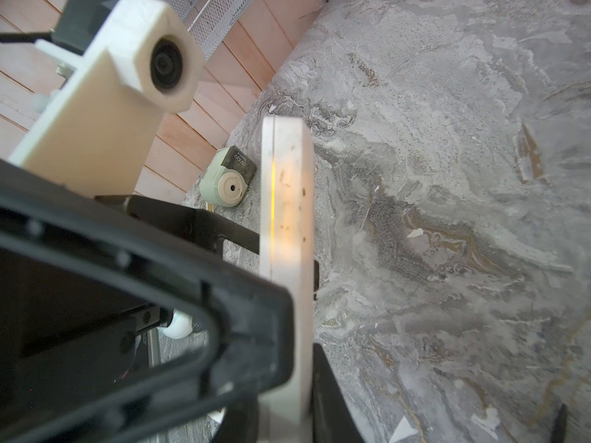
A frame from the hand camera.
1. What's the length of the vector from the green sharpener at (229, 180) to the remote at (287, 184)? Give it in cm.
~33.4 centimetres.
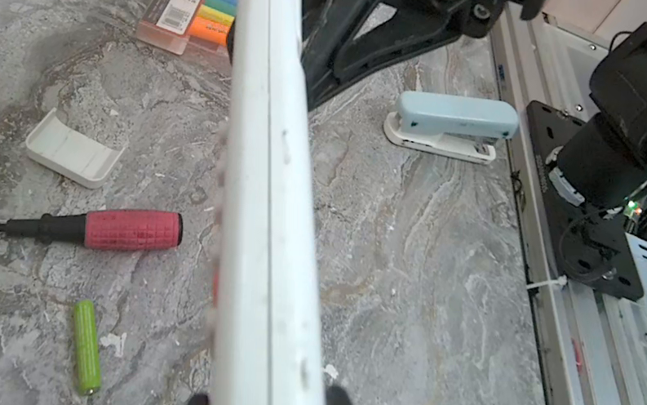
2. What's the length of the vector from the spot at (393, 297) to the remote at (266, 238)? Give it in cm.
~30.6 centimetres.
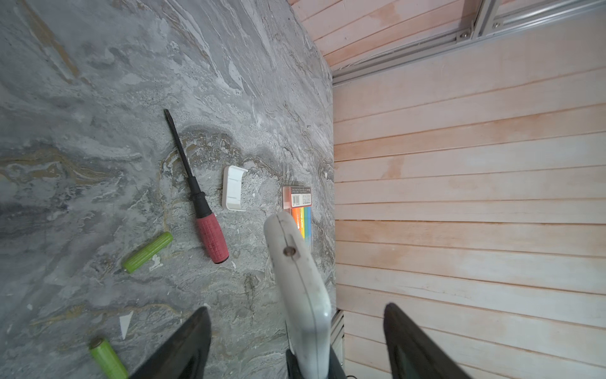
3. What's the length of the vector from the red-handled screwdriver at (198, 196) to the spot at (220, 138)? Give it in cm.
~8.3 centimetres.
